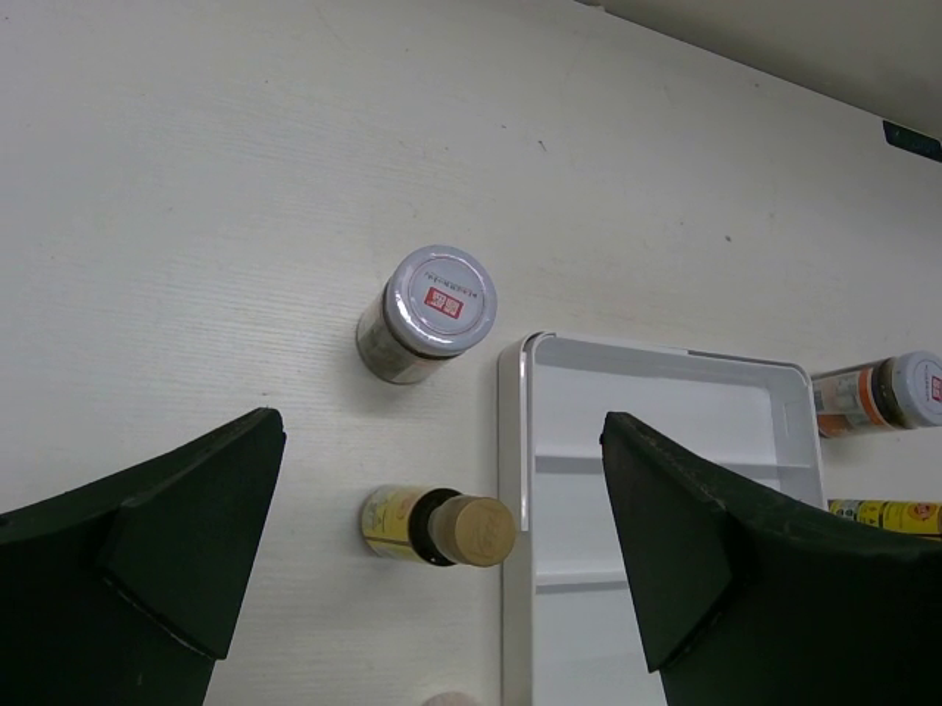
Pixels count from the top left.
Would the jar at (433, 309) go between two walls 0.04 meters apart? Write 1 for yes and 0 for no. 0
which one closer to camera, the jar at (433, 309) or the white divided tray? The jar.
